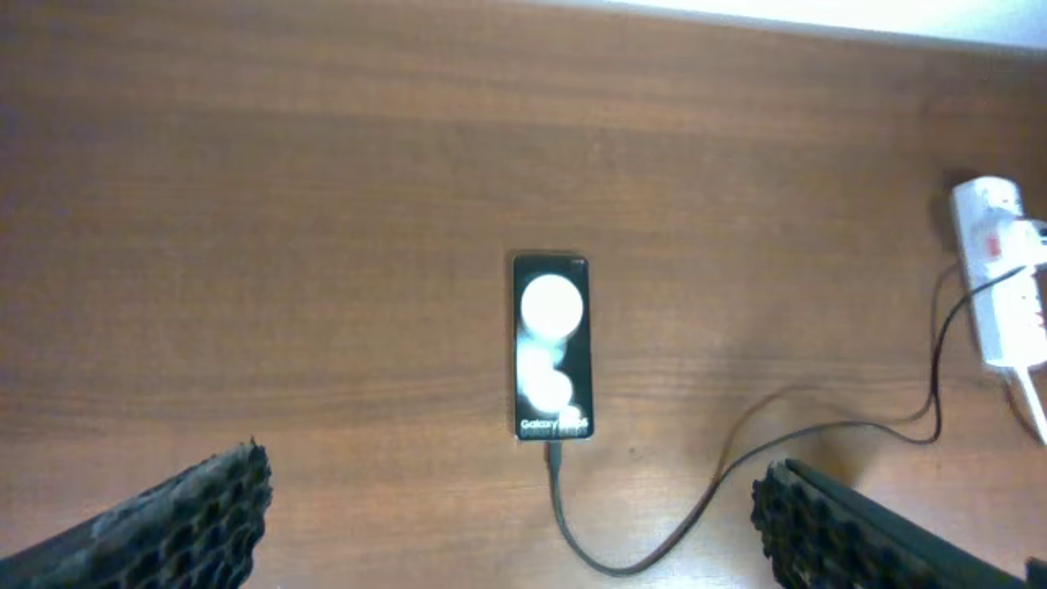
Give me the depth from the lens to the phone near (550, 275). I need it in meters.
About 0.485 meters from the camera.
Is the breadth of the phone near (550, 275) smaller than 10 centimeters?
yep
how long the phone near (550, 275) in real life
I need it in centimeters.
16.6 centimeters or so.
